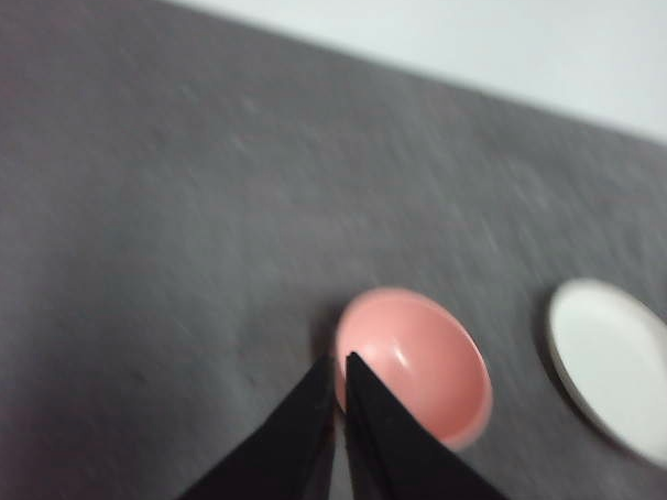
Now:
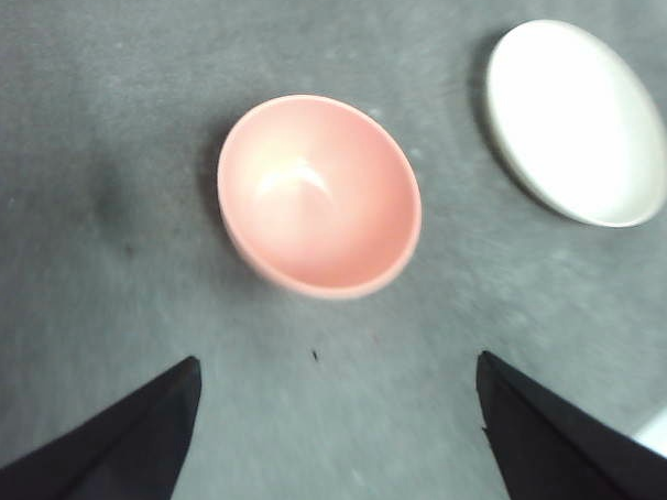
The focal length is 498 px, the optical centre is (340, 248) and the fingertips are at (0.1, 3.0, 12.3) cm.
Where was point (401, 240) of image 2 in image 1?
[472, 417]
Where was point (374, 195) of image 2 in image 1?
[452, 381]
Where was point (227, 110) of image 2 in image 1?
[339, 297]
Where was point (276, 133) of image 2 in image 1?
[379, 316]
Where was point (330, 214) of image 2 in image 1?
[413, 390]
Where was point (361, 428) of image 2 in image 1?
out of view
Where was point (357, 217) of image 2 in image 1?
[435, 397]
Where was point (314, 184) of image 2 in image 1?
[402, 364]
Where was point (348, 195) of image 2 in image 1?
[429, 378]
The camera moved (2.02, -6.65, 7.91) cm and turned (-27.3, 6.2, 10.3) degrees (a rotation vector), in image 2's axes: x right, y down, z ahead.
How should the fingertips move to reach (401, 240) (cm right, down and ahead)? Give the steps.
Match in image 1: (472, 417)
Lens distortion: small
Corrected for the turn = (472, 417) rotated by (27.3, -6.2, -10.3) degrees = (417, 153)
Parallax in y = 153 - 240 = -87 px
Pixels from centre = 153 - 248 = -95 px
Depth = (focal length * move down - pixels from centre * move ahead) / parallax = (498 * (-6.65) - (-95) * 7.91) / (-87) = (-3311.7 - (-751.45)) / (-87) = -2560.25 / (-87) = 29.4 cm
Right of the camera = (x - centre x) * depth / focal length = (401 - 340) * 29.4 / 498 = 3.6 cm
Down from the camera = (y - centre y) * depth / focal length = (240 - 248) * 29.4 / 498 = -0.5 cm
From the fingertips = (right, down, depth) - fingertips = (3.6, -0.5, 29.4) - (0.1, 3.0, 12.3) = (3.5, -3.5, 17.1) cm
Is that point where the fingertips would close? no
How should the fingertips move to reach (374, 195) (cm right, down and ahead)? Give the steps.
Match in image 1: (452, 381)
Lens distortion: small
Corrected for the turn = (452, 381) rotated by (27.3, -6.2, -10.3) degrees = (396, 123)
Parallax in y = 123 - 195 = -72 px
Pixels from centre = 123 - 248 = -125 px
Depth = (focal length * move down - pixels from centre * move ahead) / parallax = (498 * (-6.65) - (-125) * 7.91) / (-72) = (-3311.7 - (-988.75)) / (-72) = -2322.95 / (-72) = 32.3 cm
Right of the camera = (x - centre x) * depth / focal length = (374 - 340) * 32.3 / 498 = 2.2 cm
Down from the camera = (y - centre y) * depth / focal length = (195 - 248) * 32.3 / 498 = -3.4 cm
From the fingertips = (right, down, depth) - fingertips = (2.2, -3.4, 32.3) - (0.1, 3.0, 12.3) = (2.1, -6.4, 20.0) cm
Is that point where the fingertips would close? no
